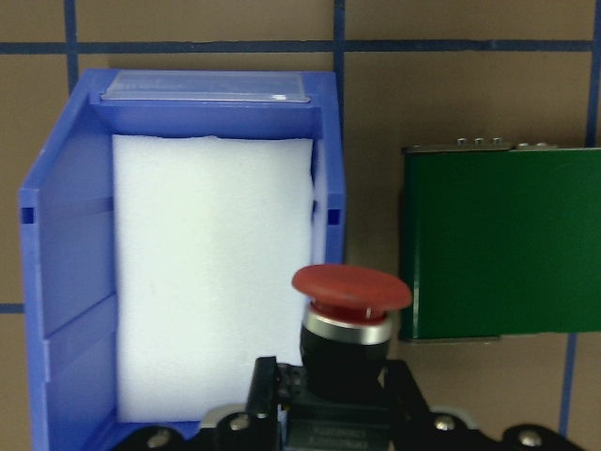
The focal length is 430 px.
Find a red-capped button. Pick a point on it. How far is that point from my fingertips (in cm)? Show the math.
Where the fingertips would meet: pixel (336, 383), depth ≈ 16.0 cm
Red-capped button: pixel (349, 293), depth ≈ 14.6 cm
Ahead = object depth − fingertip depth = 14.6 − 16.0 = -1.4 cm
Right of the fingertips ≈ 0.3 cm
Down from the fingertips ≈ -3.5 cm
Total distance = √(ahead² + right² + down²) = √((-1.4)² + 0.3² + (-3.5)²) = 3.8 cm
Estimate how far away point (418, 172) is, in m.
0.345
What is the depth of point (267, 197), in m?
0.365
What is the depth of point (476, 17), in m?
0.390
